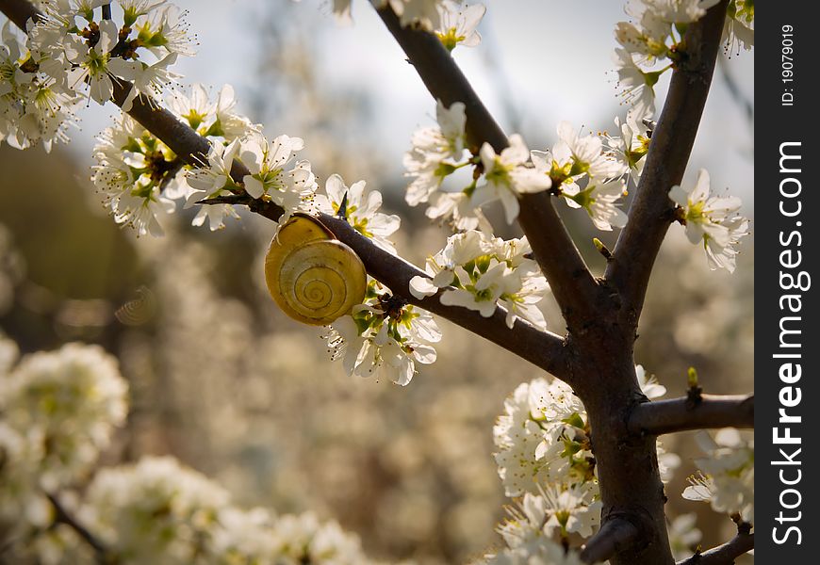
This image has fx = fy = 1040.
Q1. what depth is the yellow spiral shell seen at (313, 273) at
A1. 18 cm

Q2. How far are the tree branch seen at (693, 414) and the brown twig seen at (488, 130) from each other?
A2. 6 cm

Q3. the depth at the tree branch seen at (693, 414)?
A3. 17 cm

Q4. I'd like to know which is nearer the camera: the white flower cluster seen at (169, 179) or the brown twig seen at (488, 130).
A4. the brown twig

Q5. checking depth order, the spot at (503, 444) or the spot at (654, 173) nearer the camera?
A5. the spot at (654, 173)

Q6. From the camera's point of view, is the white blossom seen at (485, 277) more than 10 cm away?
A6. yes

